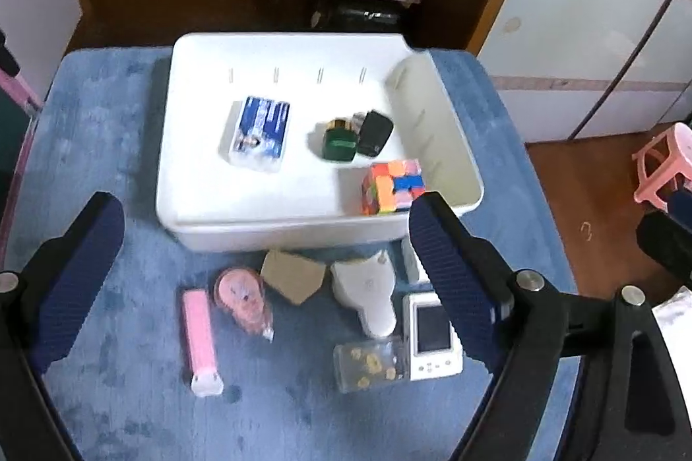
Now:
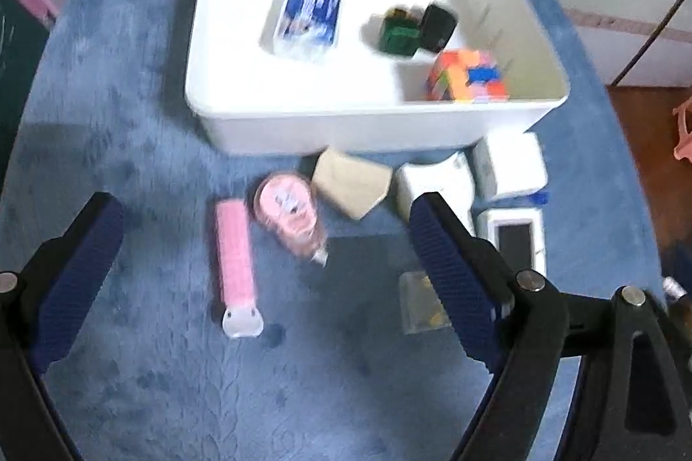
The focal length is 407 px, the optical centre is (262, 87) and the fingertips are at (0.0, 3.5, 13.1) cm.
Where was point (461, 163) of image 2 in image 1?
[386, 258]
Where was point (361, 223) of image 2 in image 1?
[301, 308]
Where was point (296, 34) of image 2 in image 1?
[249, 147]
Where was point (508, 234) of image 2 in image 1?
[426, 314]
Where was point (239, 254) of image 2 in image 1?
[203, 332]
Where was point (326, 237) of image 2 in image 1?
[272, 318]
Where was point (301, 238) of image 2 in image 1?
[253, 319]
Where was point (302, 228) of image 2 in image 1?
[253, 311]
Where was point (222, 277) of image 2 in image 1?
[190, 349]
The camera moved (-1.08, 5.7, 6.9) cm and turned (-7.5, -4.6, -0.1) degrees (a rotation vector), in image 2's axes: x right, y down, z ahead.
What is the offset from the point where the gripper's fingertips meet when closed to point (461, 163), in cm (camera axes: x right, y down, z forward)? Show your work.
In image 1: (386, 258)
Lens distortion: too large to triangulate
Estimated depth ≈ 28.6 cm
Right of the camera ≈ 15.5 cm
Down from the camera ≈ 5.9 cm
From the fingertips = (right, down, depth) - fingertips = (15.5, 5.9, 28.6) - (0.0, 3.5, 13.1) = (15.5, 2.4, 15.5) cm
Would the fingertips close on that exact spot? no
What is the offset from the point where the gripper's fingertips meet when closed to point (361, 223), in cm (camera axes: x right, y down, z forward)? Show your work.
In image 1: (301, 308)
Lens distortion: noticeable, but triangulation still works here
Without the rotation = (301, 308) rotated by (7.5, 4.6, 0.1) degrees = (331, 245)
Disparity in x = 331 - 361 = -30 px
Pixels from centre = 331 - 262 = 69 px
Depth = (focal length · move right - pixels from centre · move ahead) / disparity = (407 · (-1.08) - 69 · 6.9) / (-30) = (-439.56 - 476.1) / (-30) = -915.66 / (-30) = 30.5 cm
Right of the camera ≈ 7.9 cm
Down from the camera ≈ 10.9 cm
From the fingertips = (right, down, depth) - fingertips = (7.9, 10.9, 30.5) - (0.0, 3.5, 13.1) = (7.9, 7.4, 17.4) cm
Would the fingertips close on that exact spot? no
